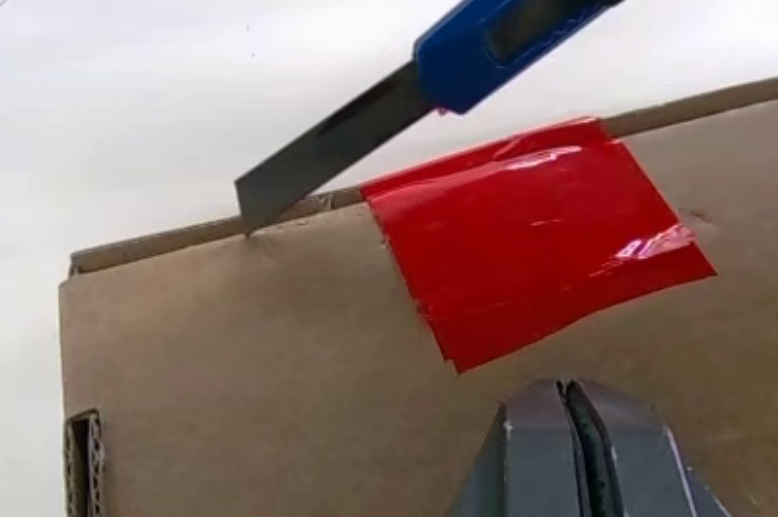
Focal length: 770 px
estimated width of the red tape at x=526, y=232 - 4.8cm
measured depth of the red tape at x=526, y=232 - 13.2cm
